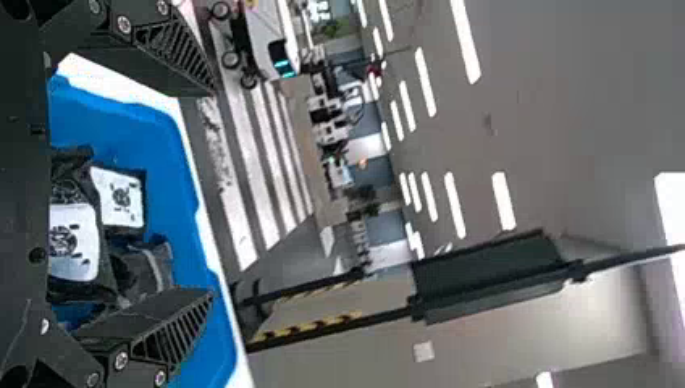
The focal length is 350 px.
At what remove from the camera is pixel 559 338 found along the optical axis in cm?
237.2

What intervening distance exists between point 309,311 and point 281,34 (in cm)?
252.6

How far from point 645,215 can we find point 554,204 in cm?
103.0

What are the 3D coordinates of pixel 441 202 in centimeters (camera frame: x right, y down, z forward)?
(210.2, 21.5, 743.3)

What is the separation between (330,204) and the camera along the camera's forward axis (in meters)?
7.46

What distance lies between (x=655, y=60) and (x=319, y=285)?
2.33 metres

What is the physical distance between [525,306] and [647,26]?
1784 millimetres

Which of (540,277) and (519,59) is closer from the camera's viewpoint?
(540,277)

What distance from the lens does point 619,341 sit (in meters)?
2.35

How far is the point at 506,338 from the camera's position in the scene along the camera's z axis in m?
2.39

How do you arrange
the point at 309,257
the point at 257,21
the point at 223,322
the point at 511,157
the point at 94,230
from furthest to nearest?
the point at 309,257 > the point at 511,157 > the point at 257,21 > the point at 223,322 > the point at 94,230

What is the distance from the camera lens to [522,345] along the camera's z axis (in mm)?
2381

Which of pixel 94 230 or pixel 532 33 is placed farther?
pixel 532 33

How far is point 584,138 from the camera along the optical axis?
8.403 ft

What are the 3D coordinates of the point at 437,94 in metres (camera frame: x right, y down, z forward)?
(1.626, -1.700, 6.035)

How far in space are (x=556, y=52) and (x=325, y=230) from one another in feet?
18.04

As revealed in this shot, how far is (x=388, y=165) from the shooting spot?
1177.3cm

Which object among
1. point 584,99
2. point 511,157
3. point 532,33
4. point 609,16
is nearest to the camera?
point 609,16

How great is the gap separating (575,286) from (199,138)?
109.74 inches

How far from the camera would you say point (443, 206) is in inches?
291.22

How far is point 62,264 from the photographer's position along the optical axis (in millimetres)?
251

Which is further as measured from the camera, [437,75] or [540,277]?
[437,75]

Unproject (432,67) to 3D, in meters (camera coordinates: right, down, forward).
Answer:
(1.514, -2.135, 5.917)
